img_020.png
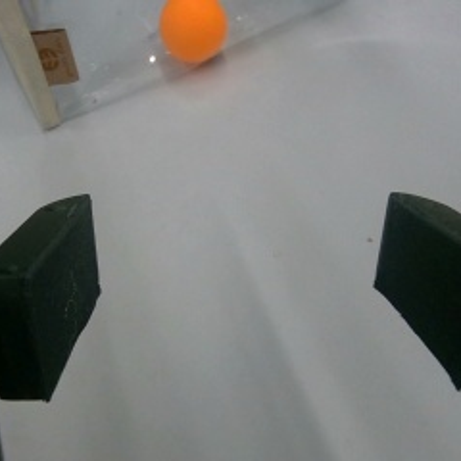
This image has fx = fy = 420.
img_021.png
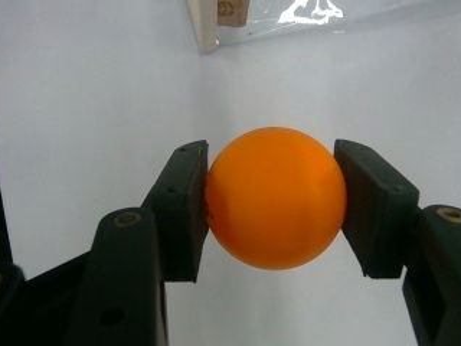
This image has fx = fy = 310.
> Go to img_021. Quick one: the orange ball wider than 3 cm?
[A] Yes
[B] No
A
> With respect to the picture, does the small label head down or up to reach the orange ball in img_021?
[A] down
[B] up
A
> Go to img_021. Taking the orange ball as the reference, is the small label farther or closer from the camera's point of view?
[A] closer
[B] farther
B
